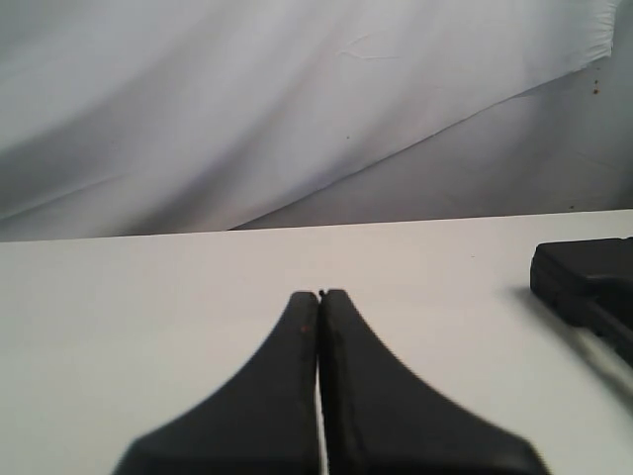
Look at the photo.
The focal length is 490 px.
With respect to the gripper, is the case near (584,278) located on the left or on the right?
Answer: Right
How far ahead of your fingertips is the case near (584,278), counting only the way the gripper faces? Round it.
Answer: Roughly 31cm
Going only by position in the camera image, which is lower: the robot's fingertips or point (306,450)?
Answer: Point (306,450)
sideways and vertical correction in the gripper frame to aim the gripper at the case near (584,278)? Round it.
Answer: Right by 25cm / down by 15cm
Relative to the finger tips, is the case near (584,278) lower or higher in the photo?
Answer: Higher
